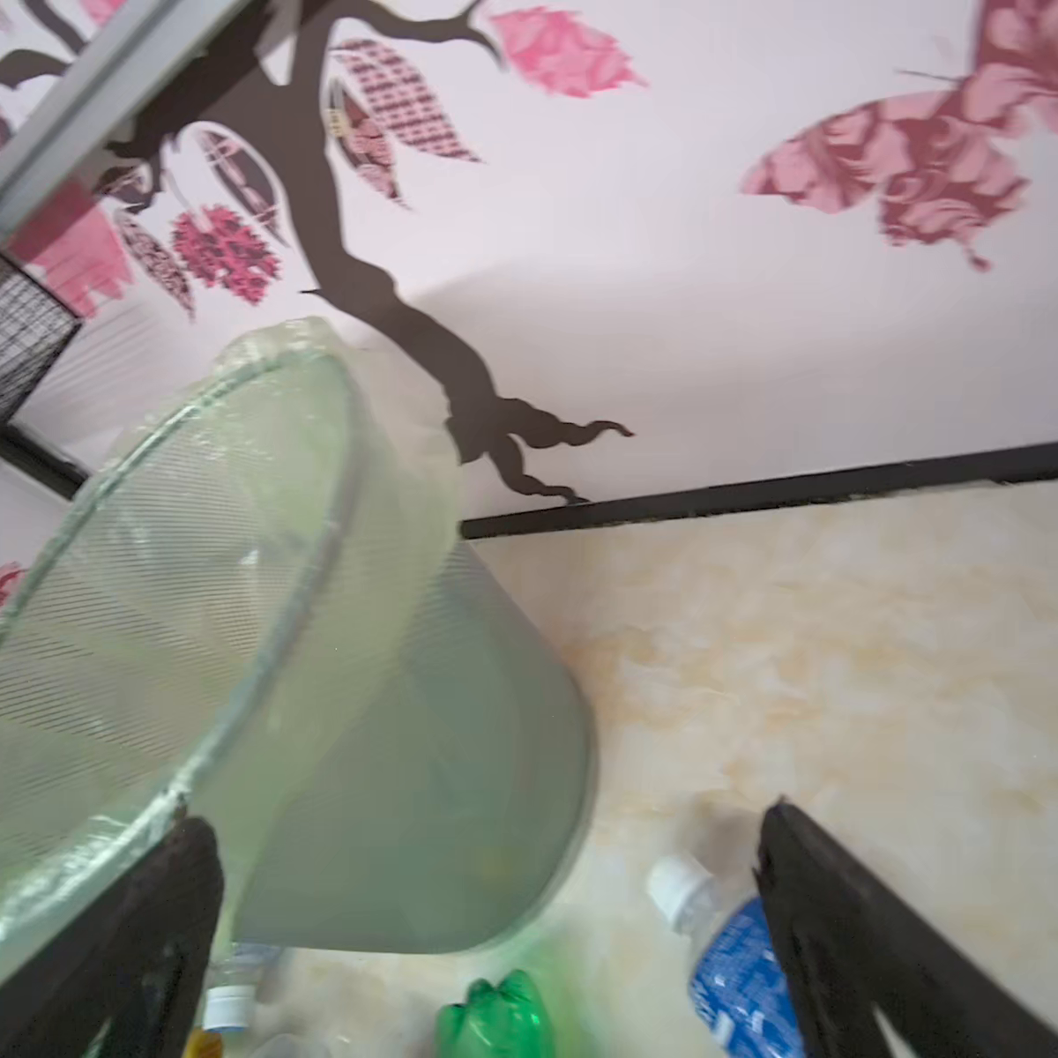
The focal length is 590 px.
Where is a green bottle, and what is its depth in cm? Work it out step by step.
Position in the image: (490, 1026)
Opposite edges: (438, 1013), (547, 1013)
Apparent span = 547 − 438 = 109 px
True span ≈ 5.8 cm
Depth = focal length × true span / apparent span = 590 × 5.8 / 109 = 31.4 cm
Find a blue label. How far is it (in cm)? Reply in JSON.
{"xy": [737, 989], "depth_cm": 25.1}
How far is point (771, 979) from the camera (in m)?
0.248
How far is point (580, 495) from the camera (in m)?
0.547
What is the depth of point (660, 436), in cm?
48.0
